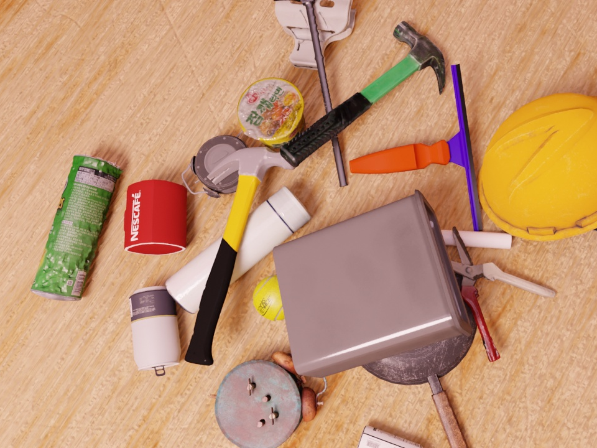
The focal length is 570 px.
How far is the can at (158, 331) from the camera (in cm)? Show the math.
Opposite edges: (150, 286), (159, 376)
Real span across the view ~ 13.2 cm
Span in pixels = sqrt((159 - 150)**2 + (376 - 286)**2) = 90 px
Distance = focal length * real span / span in pixels = 570 * 13.2 / 90 = 83.6 cm
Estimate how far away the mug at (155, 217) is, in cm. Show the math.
Opposite edges: (155, 179), (155, 254)
Real span across the view ~ 11.6 cm
Span in pixels = 254 - 179 = 75 px
Distance = focal length * real span / span in pixels = 570 * 11.6 / 75 = 88.2 cm
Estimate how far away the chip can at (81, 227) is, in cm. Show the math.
Opposite edges: (99, 159), (54, 299)
Real span across the view ~ 22.8 cm
Span in pixels = sqrt((99 - 54)**2 + (299 - 159)**2) = 147 px
Distance = focal length * real span / span in pixels = 570 * 22.8 / 147 = 88.4 cm
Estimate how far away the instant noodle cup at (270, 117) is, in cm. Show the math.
Opposite edges: (271, 77), (272, 147)
Real span across the view ~ 10.8 cm
Span in pixels = sqrt((272 - 271)**2 + (147 - 77)**2) = 70 px
Distance = focal length * real span / span in pixels = 570 * 10.8 / 70 = 87.9 cm
